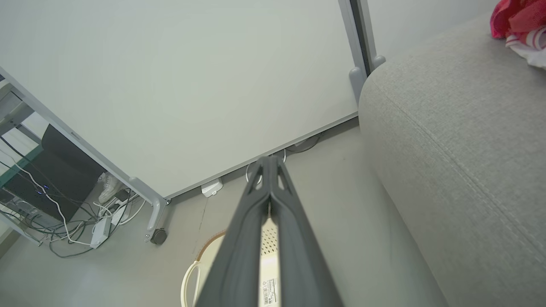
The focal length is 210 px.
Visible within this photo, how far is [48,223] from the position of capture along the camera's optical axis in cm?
137.0

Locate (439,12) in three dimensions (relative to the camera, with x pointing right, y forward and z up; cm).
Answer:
(49.0, 57.6, 40.8)

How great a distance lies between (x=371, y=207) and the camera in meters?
0.568

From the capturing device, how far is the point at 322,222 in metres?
0.605

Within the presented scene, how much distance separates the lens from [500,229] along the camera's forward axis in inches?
6.36

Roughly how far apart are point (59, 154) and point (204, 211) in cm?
105.5

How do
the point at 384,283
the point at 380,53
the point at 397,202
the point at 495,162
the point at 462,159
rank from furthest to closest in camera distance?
the point at 380,53
the point at 384,283
the point at 397,202
the point at 462,159
the point at 495,162

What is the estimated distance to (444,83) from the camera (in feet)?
0.889

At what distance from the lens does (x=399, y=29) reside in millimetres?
602

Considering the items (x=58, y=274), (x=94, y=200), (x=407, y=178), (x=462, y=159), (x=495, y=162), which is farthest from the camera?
(x=94, y=200)

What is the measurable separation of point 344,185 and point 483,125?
47.2 cm

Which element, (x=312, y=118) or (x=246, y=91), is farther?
(x=312, y=118)

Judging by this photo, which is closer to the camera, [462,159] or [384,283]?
[462,159]

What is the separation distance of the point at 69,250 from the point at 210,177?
107.6cm

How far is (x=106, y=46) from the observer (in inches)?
22.26

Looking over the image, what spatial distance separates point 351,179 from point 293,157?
0.271 meters

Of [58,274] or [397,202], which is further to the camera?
[58,274]

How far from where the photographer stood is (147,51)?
0.584 meters

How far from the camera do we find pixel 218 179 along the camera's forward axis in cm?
95.1

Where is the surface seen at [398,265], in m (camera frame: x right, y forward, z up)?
(0.279, 0.447, -0.250)

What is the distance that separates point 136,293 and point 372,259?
0.805 m

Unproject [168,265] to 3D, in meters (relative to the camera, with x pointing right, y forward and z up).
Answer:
(-0.378, 0.750, -0.418)

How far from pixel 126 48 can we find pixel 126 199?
1.011 meters
